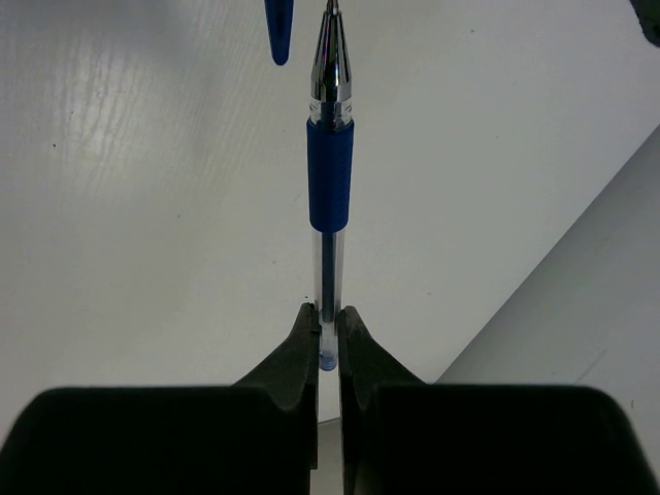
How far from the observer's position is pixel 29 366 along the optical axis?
29.4cm

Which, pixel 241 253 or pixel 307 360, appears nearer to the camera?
pixel 307 360

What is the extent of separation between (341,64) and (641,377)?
0.676m

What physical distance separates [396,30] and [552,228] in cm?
41.9

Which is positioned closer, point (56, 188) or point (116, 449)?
point (116, 449)

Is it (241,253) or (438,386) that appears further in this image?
(241,253)

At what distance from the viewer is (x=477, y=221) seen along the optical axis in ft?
1.505

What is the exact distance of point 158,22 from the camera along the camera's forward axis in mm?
195

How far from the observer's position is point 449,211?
0.419 m

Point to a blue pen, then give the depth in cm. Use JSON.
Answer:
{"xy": [330, 175], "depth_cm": 9.3}

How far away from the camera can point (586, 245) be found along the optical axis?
0.617m

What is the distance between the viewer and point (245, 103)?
9.56 inches

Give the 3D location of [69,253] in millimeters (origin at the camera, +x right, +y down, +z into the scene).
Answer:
(-167, 0, 251)

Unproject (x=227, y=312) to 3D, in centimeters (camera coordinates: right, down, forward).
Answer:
(-9.7, 5.3, 35.9)

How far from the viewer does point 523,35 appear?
310mm

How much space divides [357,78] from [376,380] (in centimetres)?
23.4

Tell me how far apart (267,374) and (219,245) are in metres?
0.236

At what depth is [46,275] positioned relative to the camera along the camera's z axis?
0.254m
